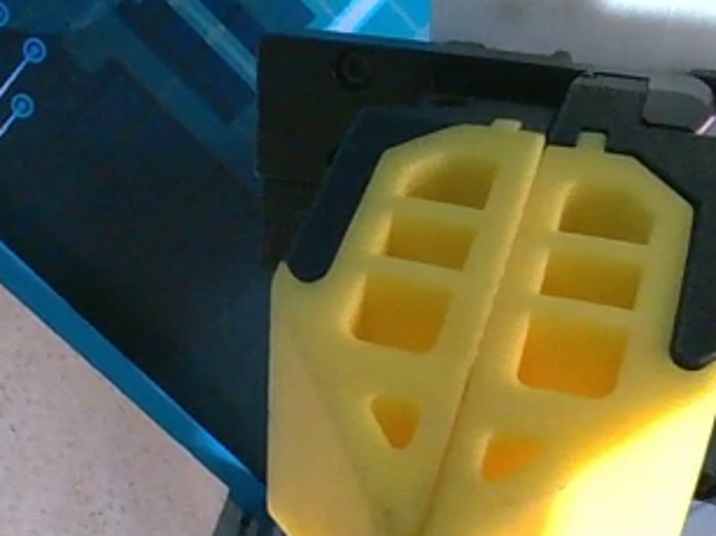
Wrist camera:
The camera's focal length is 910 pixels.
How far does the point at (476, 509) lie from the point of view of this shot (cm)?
8 centimetres
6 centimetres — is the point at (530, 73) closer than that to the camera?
nope
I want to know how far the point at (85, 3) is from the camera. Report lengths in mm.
683 millimetres
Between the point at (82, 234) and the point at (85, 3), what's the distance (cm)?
17 centimetres
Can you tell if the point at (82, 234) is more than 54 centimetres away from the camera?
yep
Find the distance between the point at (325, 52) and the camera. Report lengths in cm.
15 centimetres
